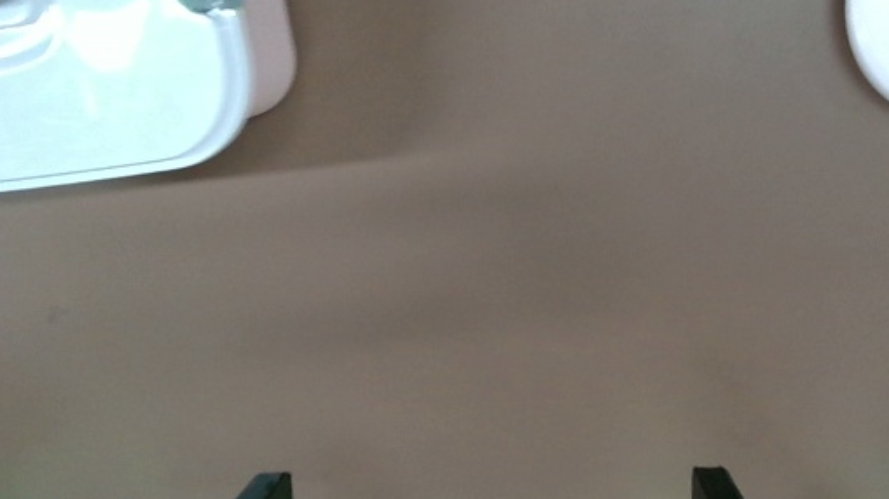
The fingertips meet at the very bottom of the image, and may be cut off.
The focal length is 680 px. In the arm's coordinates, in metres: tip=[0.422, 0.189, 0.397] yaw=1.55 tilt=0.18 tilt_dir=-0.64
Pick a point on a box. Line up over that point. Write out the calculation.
Box: pixel (82, 6)
Where the gripper would land: (572, 180)
Gap right in the image ≈ -0.275 m
Gap up in the image ≈ 0.131 m
Image right, in the arm's axes = (cos(yaw), sin(yaw)) = (cos(1.55), sin(1.55)) = (0.021, 1.000)
Image up, in the arm's axes = (-sin(yaw), cos(yaw)) = (-1.000, 0.021)
Move = gap right · image right + gap up · image up = -0.275 · (0.021, 1.000) + 0.131 · (-1.000, 0.021) = (-0.137, -0.272) m
Goal = tip + move = (0.422, 0.189) + (-0.137, -0.272) = (0.285, -0.083) m
Length of the move = √((-0.137)² + (-0.272)²) = 0.305 m
Lined up before moving (within 0.02 m)? 0.305 ≥ 0.02, so no
